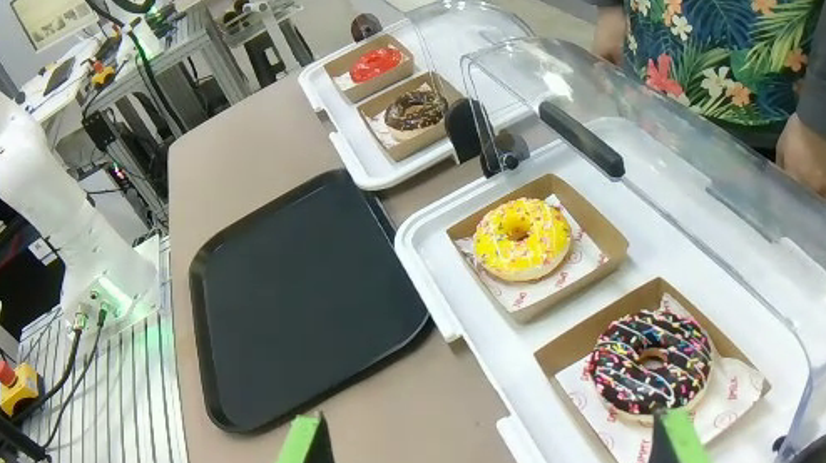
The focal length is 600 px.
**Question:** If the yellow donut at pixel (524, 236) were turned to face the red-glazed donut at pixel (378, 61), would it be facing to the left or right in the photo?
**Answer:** left

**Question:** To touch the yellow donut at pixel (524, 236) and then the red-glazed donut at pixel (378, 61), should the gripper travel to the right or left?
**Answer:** left

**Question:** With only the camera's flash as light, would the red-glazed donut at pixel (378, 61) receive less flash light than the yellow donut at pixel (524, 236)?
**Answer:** yes

